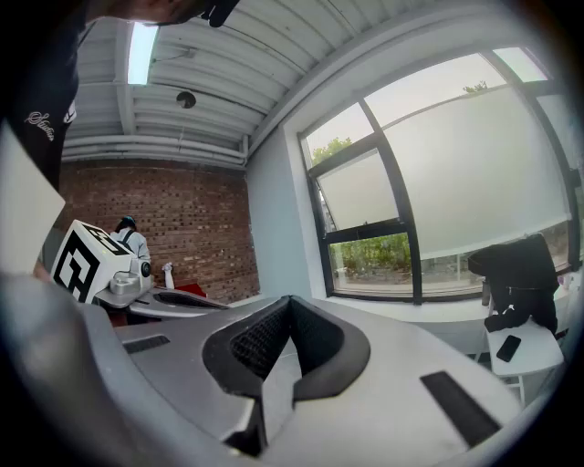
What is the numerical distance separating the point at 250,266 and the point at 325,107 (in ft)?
7.969

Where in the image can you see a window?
(438, 202)

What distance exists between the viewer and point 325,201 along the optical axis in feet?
5.246

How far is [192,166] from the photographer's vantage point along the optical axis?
67.09 inches

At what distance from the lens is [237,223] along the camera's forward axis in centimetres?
208.0

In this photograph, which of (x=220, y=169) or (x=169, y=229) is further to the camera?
(x=220, y=169)

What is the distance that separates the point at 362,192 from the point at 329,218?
1.545 feet

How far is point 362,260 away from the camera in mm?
1299

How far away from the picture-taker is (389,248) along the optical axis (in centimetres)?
110.1

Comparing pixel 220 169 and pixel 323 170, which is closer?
pixel 323 170

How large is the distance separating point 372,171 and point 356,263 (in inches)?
37.07

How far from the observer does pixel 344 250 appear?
4.765ft

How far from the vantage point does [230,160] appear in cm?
187.6

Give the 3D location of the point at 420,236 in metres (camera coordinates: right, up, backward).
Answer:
(1.012, -0.047, -0.854)

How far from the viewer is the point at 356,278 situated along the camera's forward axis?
4.437 feet

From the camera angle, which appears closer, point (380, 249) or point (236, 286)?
point (380, 249)

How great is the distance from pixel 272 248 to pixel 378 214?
1.301m

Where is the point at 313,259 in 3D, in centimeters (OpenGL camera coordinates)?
(23.0, -30.6, -143.7)
